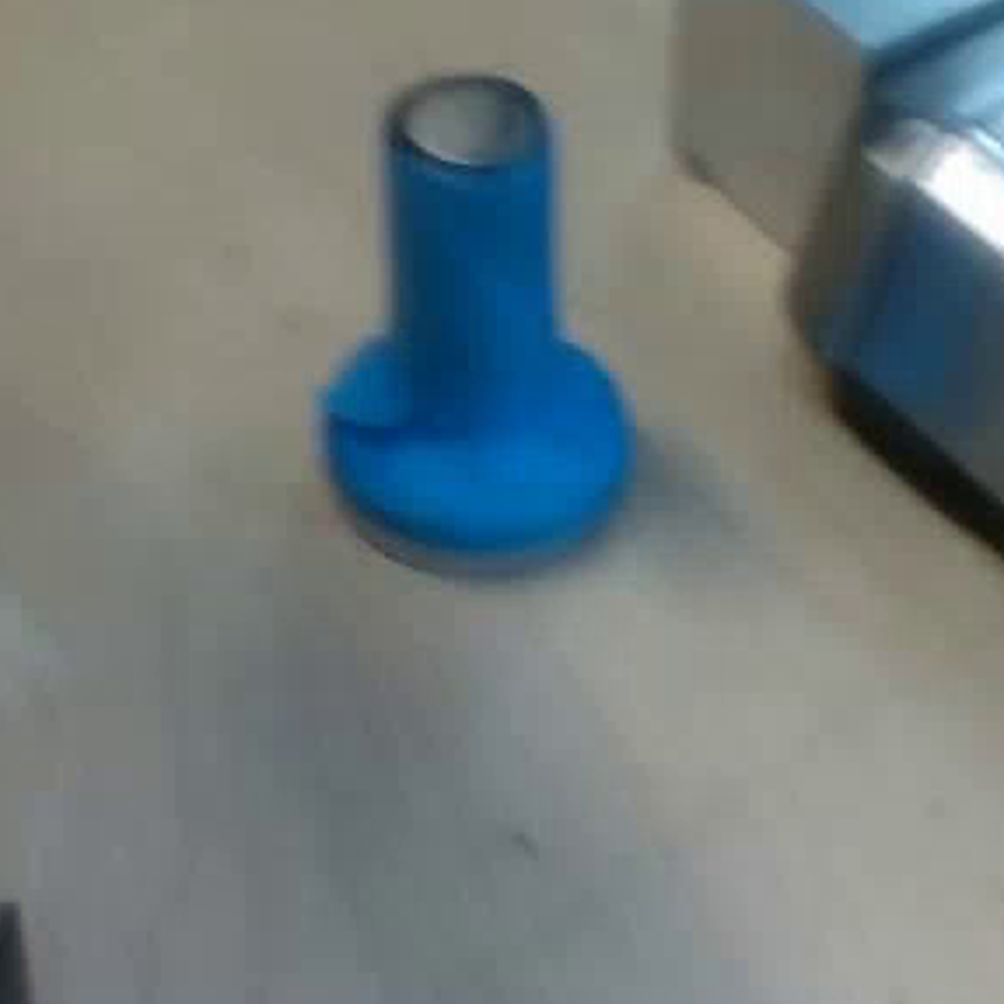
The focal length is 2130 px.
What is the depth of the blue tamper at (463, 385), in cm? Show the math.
Real size ≈ 7.1 cm
Opposite edges: (391, 111), (509, 558)
Size in pixels = sqrt((509 - 391)^2 + (558 - 111)^2) = 462 px
Distance = focal length * real size / size in pixels = 2130 * 7.1 / 462 = 32.7 cm
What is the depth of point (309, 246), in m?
0.39
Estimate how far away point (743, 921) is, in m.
0.30
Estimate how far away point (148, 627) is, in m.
0.33
